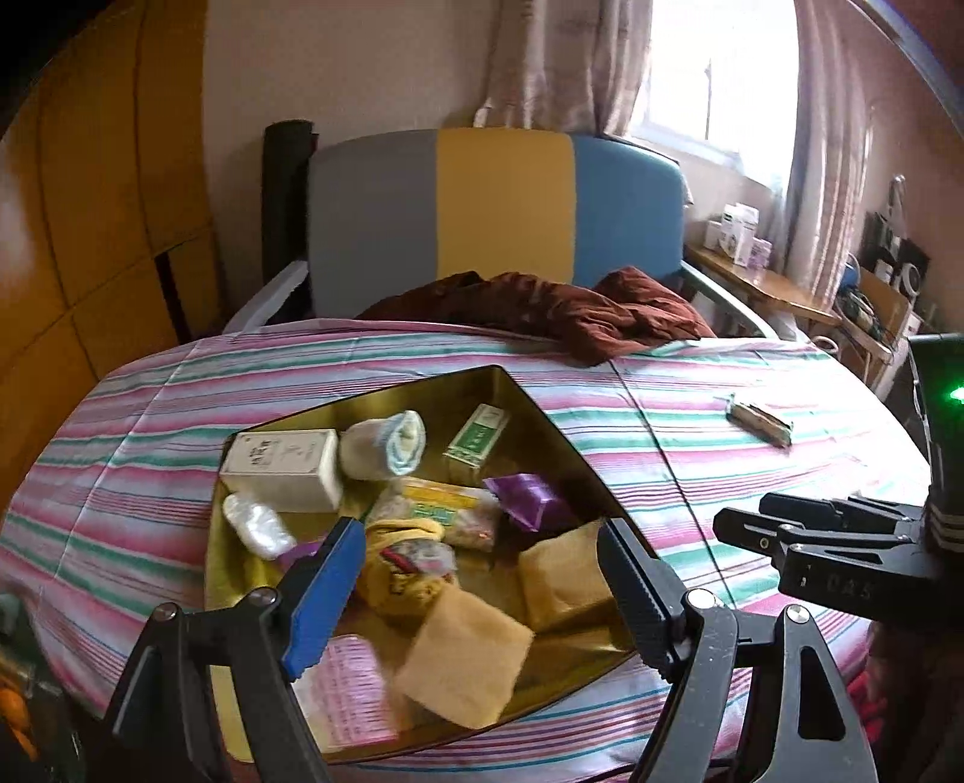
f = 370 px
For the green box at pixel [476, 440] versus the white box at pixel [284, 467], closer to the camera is the white box.
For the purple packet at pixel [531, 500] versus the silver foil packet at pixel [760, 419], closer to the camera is the purple packet.
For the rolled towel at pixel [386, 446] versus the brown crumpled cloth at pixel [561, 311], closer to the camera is the rolled towel.
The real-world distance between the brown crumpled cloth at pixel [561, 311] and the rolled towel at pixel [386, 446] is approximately 31 centimetres.
